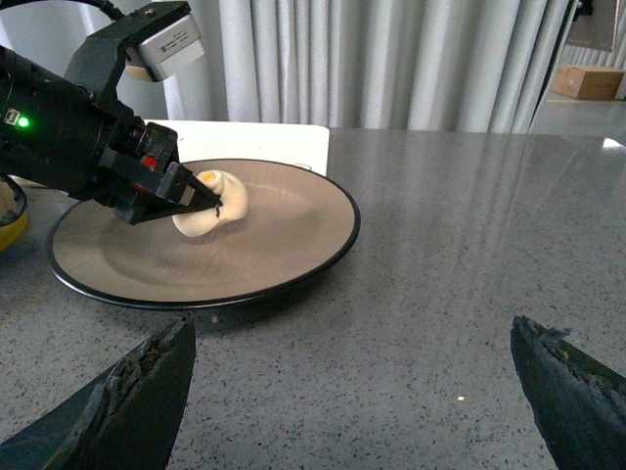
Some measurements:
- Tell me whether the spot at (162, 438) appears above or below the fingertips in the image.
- below
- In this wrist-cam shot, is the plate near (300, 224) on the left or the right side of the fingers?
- left
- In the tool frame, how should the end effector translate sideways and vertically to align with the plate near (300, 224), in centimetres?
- 2.0 cm to the left, then 8.7 cm down
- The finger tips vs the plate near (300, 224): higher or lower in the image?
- lower
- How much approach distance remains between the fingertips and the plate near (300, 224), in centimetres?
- 22.1 cm
